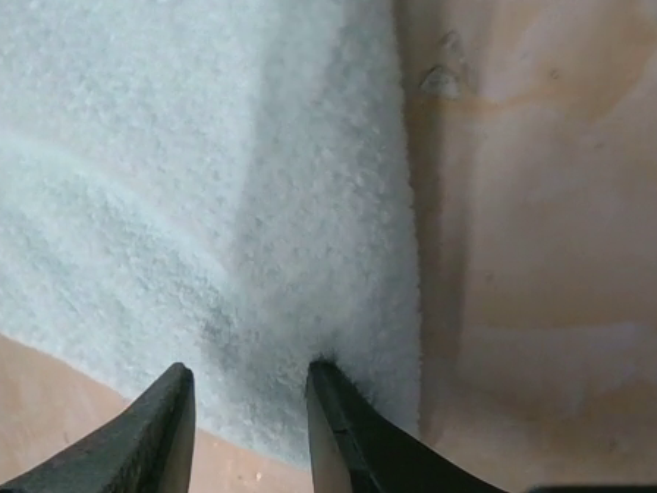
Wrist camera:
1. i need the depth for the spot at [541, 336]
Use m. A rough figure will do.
0.12 metres
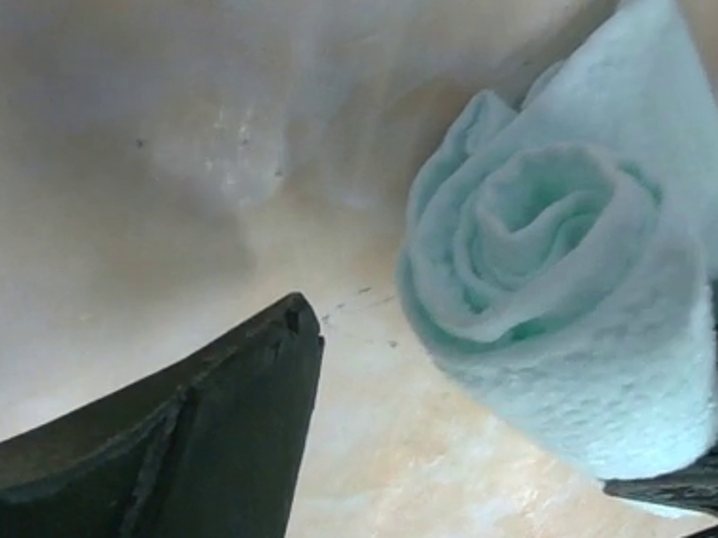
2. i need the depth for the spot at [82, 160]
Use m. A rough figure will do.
0.14 metres
